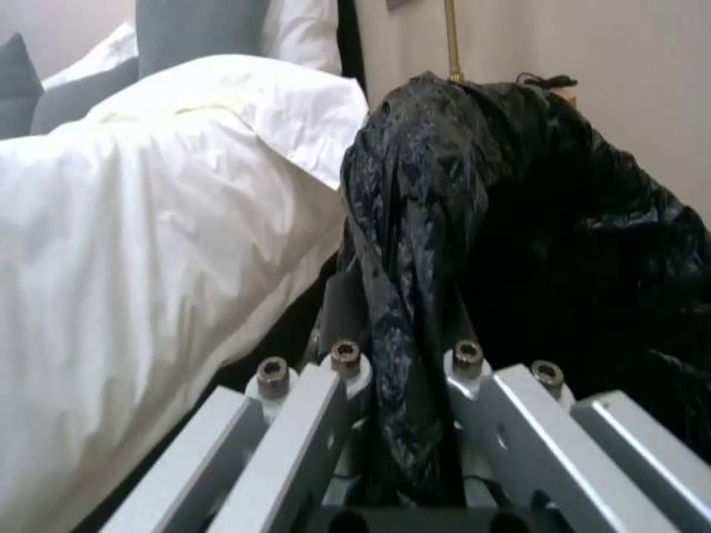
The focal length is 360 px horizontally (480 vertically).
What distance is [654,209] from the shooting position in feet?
0.61

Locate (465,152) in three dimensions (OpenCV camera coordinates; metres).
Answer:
(0.035, -0.029, 0.119)

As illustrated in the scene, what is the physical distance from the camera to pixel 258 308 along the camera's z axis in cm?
48.0

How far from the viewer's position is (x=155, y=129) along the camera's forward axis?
411 millimetres

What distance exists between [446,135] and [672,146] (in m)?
0.98

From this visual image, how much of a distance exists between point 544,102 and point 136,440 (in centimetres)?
37.3

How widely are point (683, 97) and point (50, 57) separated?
2029 millimetres

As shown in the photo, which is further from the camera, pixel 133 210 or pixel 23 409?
pixel 133 210

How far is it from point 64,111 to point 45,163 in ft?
3.27

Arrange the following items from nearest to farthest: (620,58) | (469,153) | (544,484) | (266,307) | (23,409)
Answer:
1. (544,484)
2. (469,153)
3. (23,409)
4. (266,307)
5. (620,58)

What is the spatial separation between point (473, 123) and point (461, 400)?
81 mm

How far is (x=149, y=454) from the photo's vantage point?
0.35 metres

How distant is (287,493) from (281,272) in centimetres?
46.7

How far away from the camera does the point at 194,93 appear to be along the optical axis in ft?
1.83

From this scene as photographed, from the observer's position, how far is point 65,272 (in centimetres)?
28.7

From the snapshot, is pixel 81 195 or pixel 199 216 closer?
pixel 81 195

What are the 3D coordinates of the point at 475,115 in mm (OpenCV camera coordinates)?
(46, -45, 141)

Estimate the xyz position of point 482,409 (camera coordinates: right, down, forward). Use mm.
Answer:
(31, 26, 90)

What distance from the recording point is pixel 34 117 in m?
1.12

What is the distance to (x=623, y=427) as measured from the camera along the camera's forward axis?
74mm

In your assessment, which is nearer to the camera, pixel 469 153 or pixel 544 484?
pixel 544 484

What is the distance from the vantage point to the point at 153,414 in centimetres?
34.0

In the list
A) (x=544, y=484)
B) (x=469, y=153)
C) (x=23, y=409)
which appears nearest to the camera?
(x=544, y=484)
